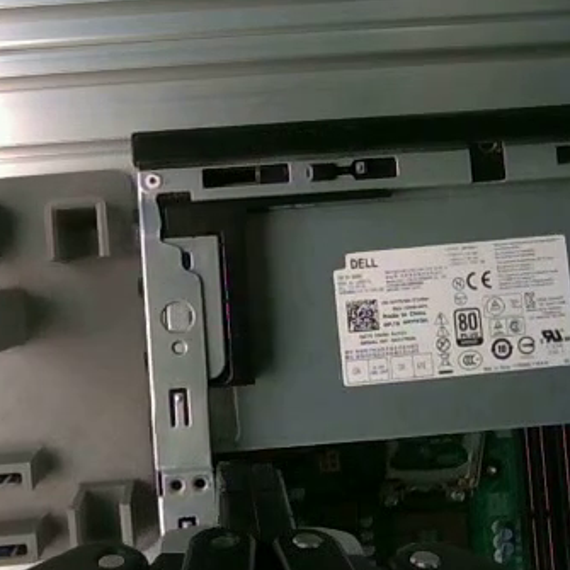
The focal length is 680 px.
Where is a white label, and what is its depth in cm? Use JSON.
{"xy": [453, 310], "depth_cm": 21.7}
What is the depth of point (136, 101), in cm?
38.0
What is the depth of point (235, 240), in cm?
20.7
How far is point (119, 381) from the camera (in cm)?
36.8
